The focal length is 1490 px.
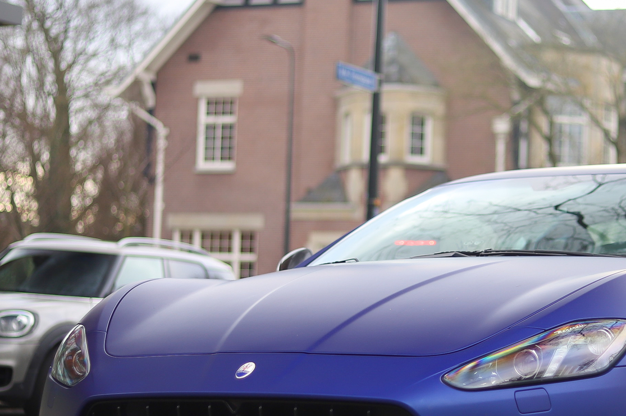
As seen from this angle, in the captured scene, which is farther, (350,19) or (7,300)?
(350,19)

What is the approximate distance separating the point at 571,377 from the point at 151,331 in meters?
1.37

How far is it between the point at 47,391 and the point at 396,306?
1.21m

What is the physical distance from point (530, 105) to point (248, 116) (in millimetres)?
9430

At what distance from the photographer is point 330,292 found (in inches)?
189

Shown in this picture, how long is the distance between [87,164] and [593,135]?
49.5 ft

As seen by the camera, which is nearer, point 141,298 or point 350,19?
point 141,298

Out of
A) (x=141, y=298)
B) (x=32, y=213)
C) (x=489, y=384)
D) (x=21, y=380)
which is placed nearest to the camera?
(x=489, y=384)

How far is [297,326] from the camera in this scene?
4493 millimetres

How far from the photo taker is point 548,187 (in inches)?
231

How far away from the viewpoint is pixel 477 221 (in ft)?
18.7

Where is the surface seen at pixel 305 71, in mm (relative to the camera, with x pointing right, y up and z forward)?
(-220, 4019, 44190)

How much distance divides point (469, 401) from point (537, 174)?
7.26 feet

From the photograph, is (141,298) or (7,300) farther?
(7,300)

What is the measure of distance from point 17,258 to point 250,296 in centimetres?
998

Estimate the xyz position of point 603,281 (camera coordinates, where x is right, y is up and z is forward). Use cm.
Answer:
(88, -22, 449)

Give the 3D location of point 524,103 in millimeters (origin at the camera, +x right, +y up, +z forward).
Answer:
(5683, 2816, 39939)

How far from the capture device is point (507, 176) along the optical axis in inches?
246

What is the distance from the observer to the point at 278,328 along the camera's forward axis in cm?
450

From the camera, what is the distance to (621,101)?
4036 centimetres

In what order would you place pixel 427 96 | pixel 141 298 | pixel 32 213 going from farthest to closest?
pixel 427 96 → pixel 32 213 → pixel 141 298

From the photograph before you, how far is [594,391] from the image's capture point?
4142mm

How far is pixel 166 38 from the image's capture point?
149 ft
